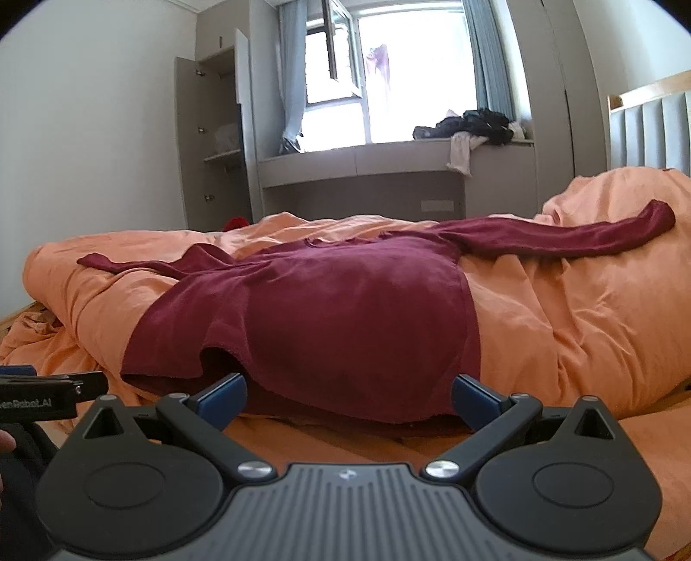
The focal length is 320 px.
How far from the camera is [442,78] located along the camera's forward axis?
85.52 inches

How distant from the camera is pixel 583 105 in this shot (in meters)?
1.34

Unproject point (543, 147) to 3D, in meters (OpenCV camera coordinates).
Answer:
(1.181, -0.933, 1.533)

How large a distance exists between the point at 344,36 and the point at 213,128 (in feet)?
4.47

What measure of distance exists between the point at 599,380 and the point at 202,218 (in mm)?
2530

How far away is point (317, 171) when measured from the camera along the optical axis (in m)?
1.99

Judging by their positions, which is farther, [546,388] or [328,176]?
[328,176]

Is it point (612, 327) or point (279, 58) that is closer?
point (612, 327)

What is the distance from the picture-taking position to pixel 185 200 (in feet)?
6.71

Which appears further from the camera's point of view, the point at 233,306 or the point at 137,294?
the point at 137,294

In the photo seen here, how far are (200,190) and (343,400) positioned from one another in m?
2.41

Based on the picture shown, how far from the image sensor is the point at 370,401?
0.25 meters

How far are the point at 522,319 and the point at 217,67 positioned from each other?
9.593 ft

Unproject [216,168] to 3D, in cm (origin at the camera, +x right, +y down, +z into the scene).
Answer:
(-108.5, -107.5, 229.3)

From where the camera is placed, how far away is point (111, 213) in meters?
1.48

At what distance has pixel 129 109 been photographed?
1.43 meters

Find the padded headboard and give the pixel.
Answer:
(647,128)

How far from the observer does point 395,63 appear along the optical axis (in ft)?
7.46
